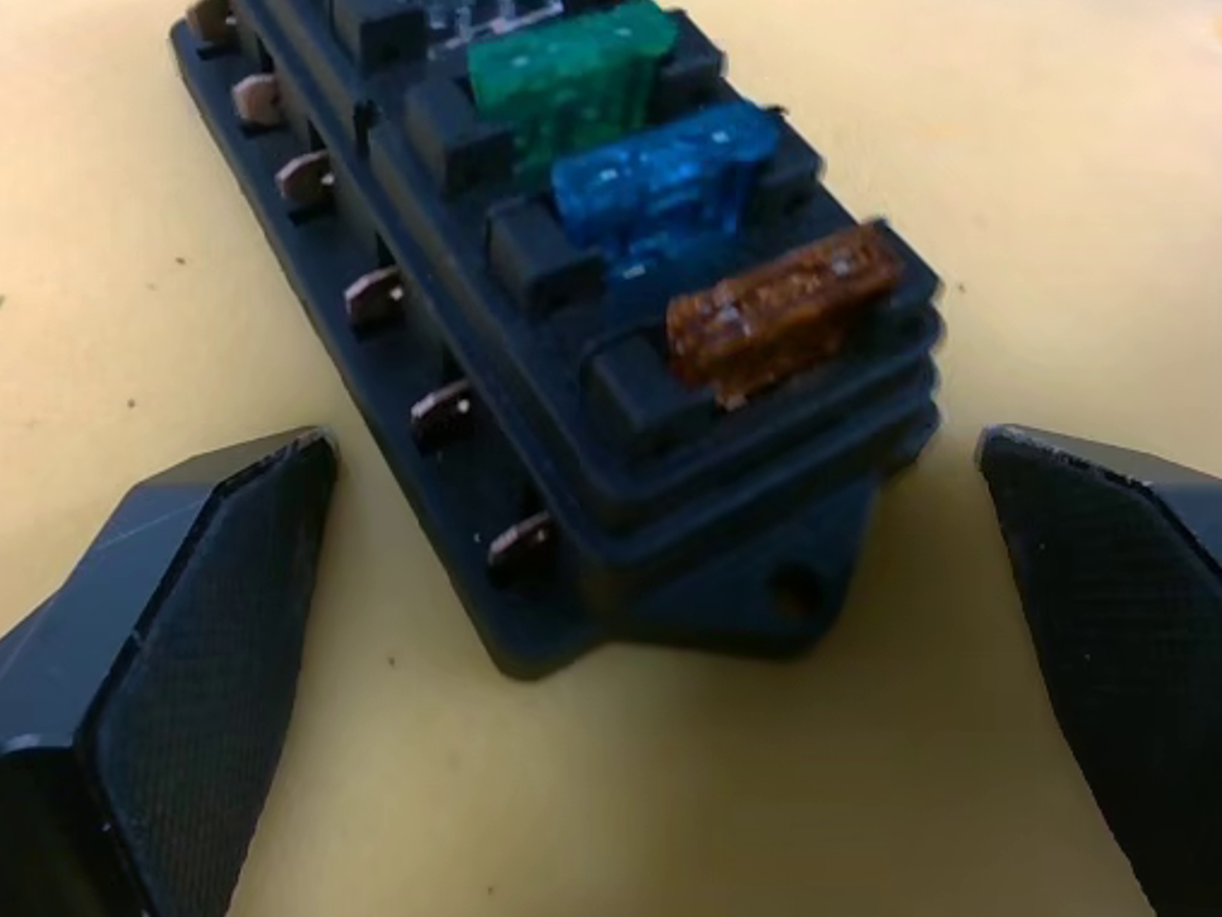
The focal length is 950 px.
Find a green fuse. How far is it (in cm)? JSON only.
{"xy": [568, 83], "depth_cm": 8.9}
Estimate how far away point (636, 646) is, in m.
0.09
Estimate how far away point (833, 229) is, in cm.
8.9
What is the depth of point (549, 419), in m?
0.08
